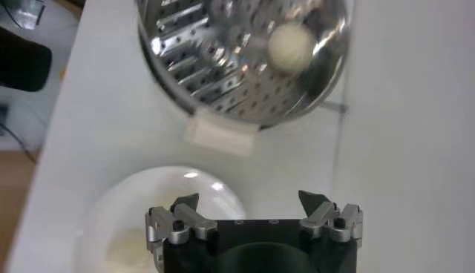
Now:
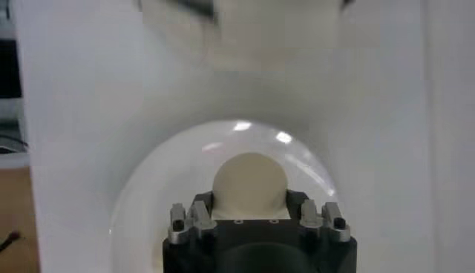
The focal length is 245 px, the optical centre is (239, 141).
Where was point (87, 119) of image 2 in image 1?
[92, 139]
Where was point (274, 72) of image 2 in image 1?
hidden
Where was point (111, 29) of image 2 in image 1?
[130, 84]
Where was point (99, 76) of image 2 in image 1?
[111, 112]
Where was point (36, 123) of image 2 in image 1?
[54, 132]
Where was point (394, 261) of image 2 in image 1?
out of view
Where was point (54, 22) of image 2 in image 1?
[93, 70]
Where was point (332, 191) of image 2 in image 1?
hidden
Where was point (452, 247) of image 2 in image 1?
out of view
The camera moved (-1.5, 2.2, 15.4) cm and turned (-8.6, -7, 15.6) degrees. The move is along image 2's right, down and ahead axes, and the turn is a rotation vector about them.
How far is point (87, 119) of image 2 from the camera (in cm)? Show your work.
Match in image 1: (92, 139)
Lens distortion: small
Corrected for the turn = (92, 139) rotated by (8.6, 7, -15.6) degrees = (129, 137)
Parallax in x = 129 - 87 = 42 px
Pixels from centre = 129 - 239 = -110 px
Depth = (focal length · move right - pixels from centre · move ahead) / parallax = (245 · (-1.5) - (-110) · 15.4) / 42 = (-367.5 - (-1694)) / 42 = 1326.5 / 42 = 31.6 cm
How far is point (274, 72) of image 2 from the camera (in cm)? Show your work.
Match in image 1: hidden, so can't triangulate
Depth by eye ≈ 35.3 cm
